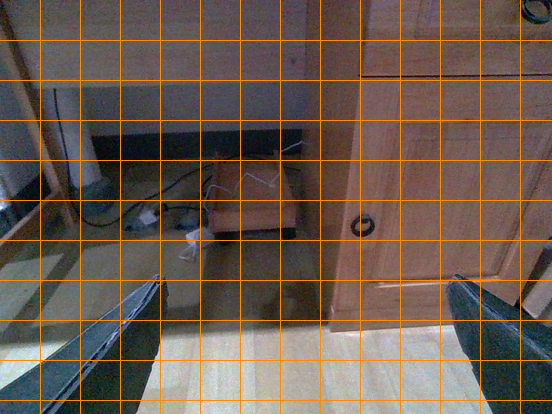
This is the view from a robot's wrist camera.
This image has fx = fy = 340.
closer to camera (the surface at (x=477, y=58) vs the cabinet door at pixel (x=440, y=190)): the surface at (x=477, y=58)
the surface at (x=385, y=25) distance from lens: 437mm
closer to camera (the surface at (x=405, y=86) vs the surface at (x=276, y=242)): the surface at (x=405, y=86)
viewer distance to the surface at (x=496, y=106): 505mm
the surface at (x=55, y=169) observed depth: 1019mm
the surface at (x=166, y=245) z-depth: 1012mm
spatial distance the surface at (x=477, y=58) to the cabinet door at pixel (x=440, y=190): 210mm
